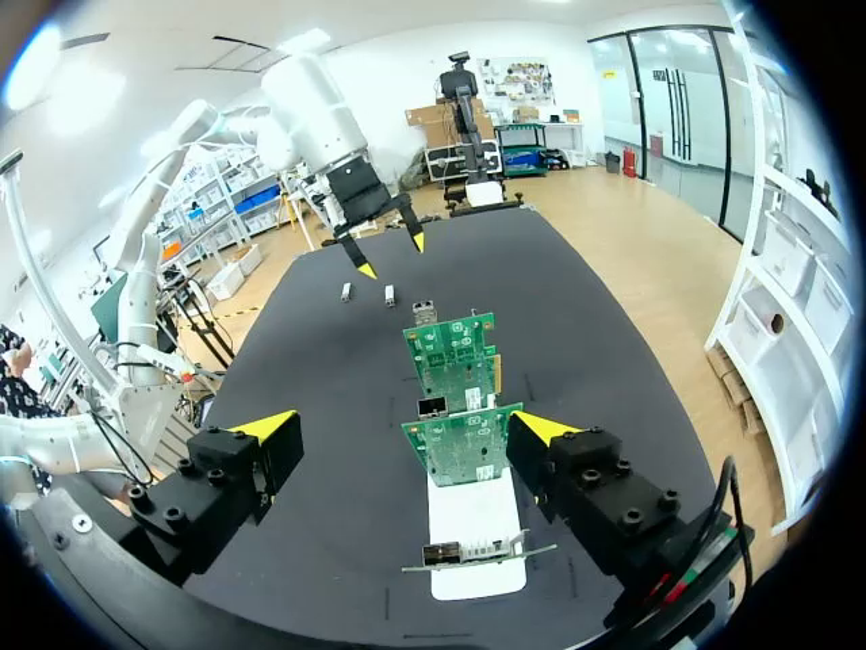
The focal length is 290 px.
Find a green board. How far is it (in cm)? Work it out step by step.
Position in the image: (458, 369)
Edge pixels: (418, 373), (500, 357)
Size in pixels = √((500 - 418)² + (373 - 357)²) = 84 px
Actual size ≈ 6.8 cm
Distance from the camera = focal length × actual size / size in pixels = 290 × 6.8 / 84 = 23.5 cm
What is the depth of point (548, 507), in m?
0.06
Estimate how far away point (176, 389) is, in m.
0.52
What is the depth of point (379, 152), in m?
3.31
